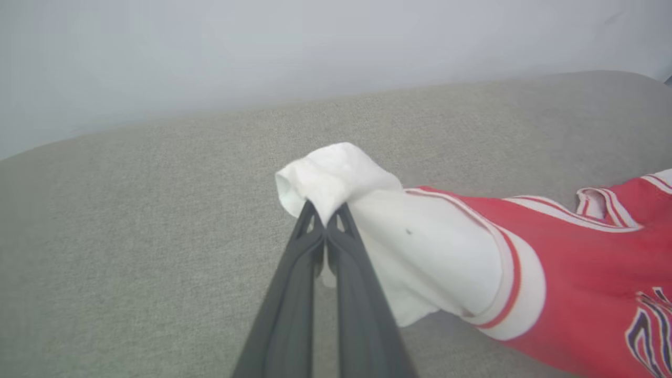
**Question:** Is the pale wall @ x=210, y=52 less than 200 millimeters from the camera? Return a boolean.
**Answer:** False

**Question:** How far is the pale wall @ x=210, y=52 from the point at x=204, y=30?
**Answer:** 34 millimeters

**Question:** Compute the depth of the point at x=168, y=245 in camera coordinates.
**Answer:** 214 millimeters

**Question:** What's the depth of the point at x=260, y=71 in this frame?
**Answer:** 443 millimeters

